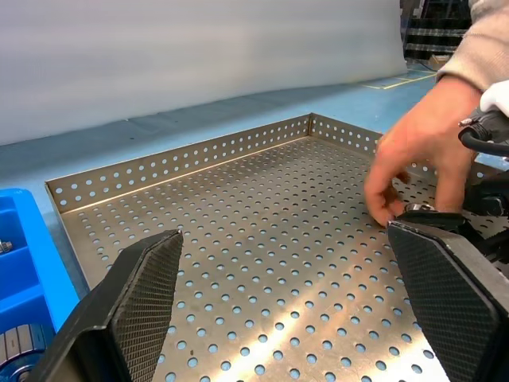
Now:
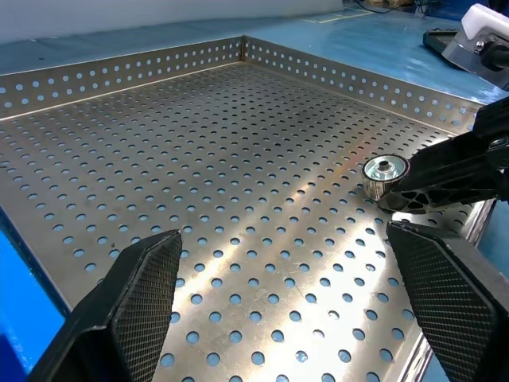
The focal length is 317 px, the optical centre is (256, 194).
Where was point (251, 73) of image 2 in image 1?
[316, 148]
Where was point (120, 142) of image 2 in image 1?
[197, 229]
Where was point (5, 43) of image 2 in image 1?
[105, 124]
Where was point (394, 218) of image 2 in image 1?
hidden
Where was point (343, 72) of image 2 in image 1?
hidden
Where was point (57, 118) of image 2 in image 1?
[144, 201]
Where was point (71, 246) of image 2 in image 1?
hidden
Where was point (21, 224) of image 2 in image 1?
hidden
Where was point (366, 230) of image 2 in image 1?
hidden
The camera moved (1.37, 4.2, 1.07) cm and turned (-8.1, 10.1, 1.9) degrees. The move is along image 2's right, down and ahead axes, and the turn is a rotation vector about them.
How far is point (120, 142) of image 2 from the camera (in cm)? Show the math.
Match in image 1: (197, 229)
Lens distortion: small
With the camera's turn undone = (197, 229) rotated by (8.1, -10.1, -1.9) degrees = (138, 188)
Shift in y = 188 - 142 = 46 px
Pixels from centre = 188 - 194 = -6 px
Depth = (focal length * move down - pixels from centre * move ahead) / shift = (317 * 4.2 - (-6) * 1.07) / 46 = (1331.4 - (-6.42)) / 46 = 1337.82 / 46 = 29.1 cm
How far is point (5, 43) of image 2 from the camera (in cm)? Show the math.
Match in image 1: (105, 124)
Lens distortion: too large to triangulate
Depth ~ 47.8 cm
